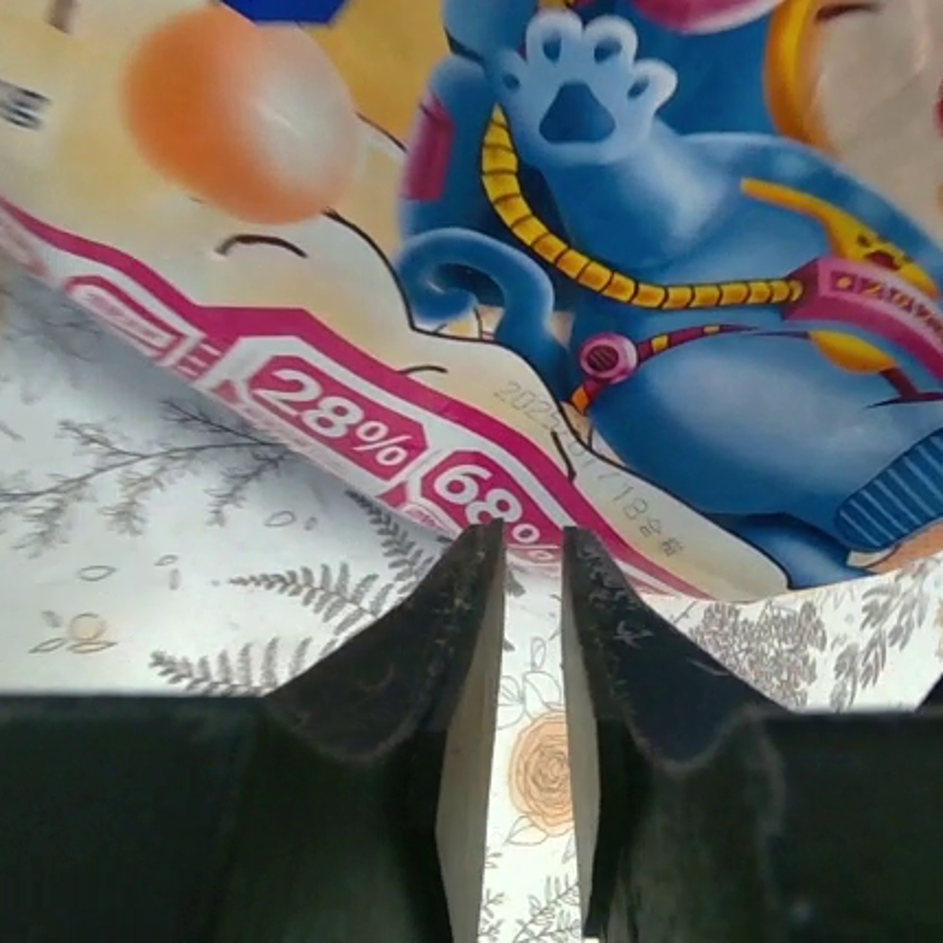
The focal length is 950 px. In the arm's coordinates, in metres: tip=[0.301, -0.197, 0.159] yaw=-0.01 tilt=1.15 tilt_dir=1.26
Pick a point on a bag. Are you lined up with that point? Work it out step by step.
Bag: at (733, 229)
Where the gripper would land if it went straight down: (242, 570)
Gap right in the picture ~ 0.026 m
Gap up in the picture ~ 0.052 m
Picture right, in the arm's axes = (cos(yaw), sin(yaw)) = (cos(-0.01), sin(-0.01)) = (1.000, -0.010)
Picture up, in the arm's axes = (-sin(yaw), cos(yaw)) = (0.010, 1.000)
Move = gap right * picture right + gap up * picture up = 0.026 * (1.000, -0.010) + 0.052 * (0.010, 1.000) = (0.027, 0.052) m
Target = tip + move = (0.301, -0.197) + (0.027, 0.052) = (0.328, -0.145) m
Length of the move = sqrt(0.027**2 + 0.052**2) = 0.059 m
Lined up (within 0.02 m)? 0.059 >= 0.02, so no
